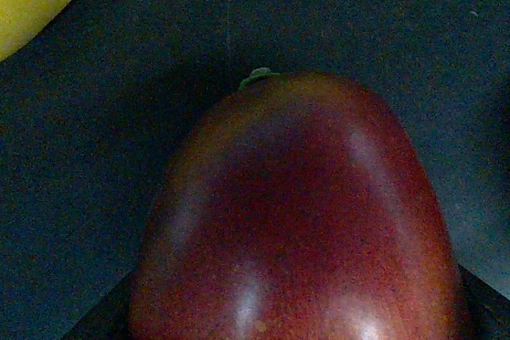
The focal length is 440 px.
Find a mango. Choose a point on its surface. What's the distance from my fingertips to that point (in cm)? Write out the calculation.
Where the fingertips would meet: at (290, 274), depth ≈ 10.0 cm
Mango: at (299, 257), depth ≈ 6.7 cm
Ahead = object depth − fingertip depth = 6.7 − 10.0 = -3.3 cm
Right of the fingertips ≈ -0.1 cm
Down from the fingertips ≈ -1.0 cm
Straight-line distance = √(ahead² + right² + down²) = √((-3.3)² + (-0.1)² + (-1.0)²) = 3.4 cm
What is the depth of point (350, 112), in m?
0.079
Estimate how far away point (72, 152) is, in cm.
13.5
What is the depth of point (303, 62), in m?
0.124
